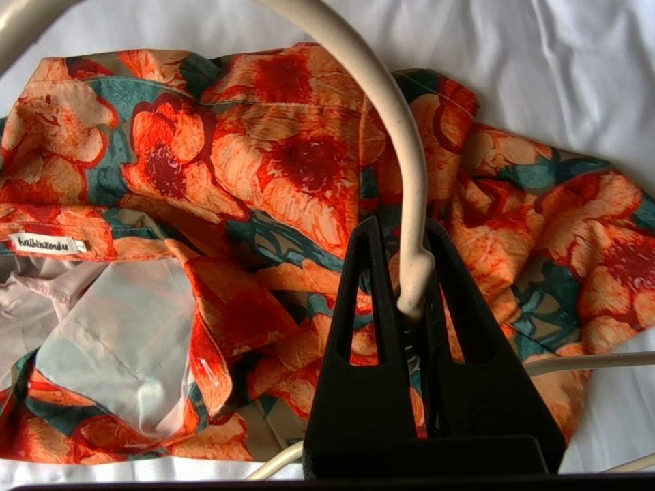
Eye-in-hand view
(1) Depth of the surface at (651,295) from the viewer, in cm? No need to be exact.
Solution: 30 centimetres.
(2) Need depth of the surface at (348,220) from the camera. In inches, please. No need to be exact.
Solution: 10 inches.
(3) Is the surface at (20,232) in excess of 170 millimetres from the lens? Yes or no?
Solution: Yes.
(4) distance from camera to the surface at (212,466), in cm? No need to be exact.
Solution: 34 centimetres.
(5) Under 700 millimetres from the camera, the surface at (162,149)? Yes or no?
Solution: Yes.
